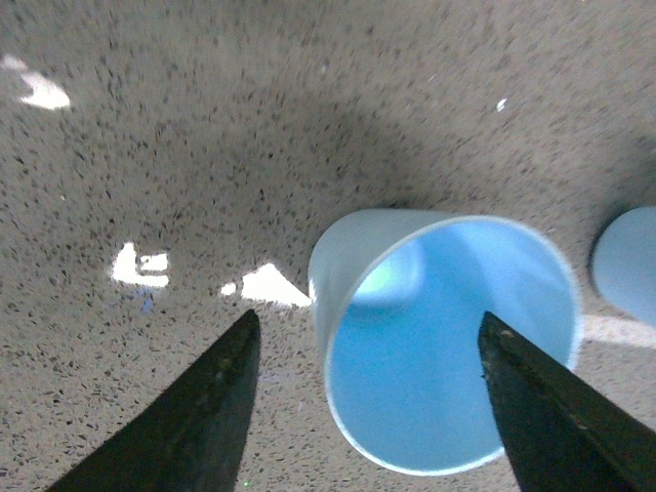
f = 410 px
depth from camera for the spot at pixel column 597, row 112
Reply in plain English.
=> The camera sees the spot at pixel column 597, row 112 at a depth of 21.0 centimetres.
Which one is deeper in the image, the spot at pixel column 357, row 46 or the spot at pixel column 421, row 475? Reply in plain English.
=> When the spot at pixel column 421, row 475 and the spot at pixel column 357, row 46 are compared by camera distance, the farther is the spot at pixel column 357, row 46.
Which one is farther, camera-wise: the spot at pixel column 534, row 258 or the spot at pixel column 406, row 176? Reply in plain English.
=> Depth comparison of the spot at pixel column 534, row 258 and the spot at pixel column 406, row 176: the farther is the spot at pixel column 406, row 176.
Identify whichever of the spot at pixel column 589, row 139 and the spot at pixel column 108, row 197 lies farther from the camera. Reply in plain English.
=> When the spot at pixel column 589, row 139 and the spot at pixel column 108, row 197 are compared by camera distance, the farther is the spot at pixel column 589, row 139.
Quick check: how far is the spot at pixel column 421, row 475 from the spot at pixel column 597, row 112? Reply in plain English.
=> The straight-line distance between the spot at pixel column 421, row 475 and the spot at pixel column 597, row 112 is 20.0 centimetres.
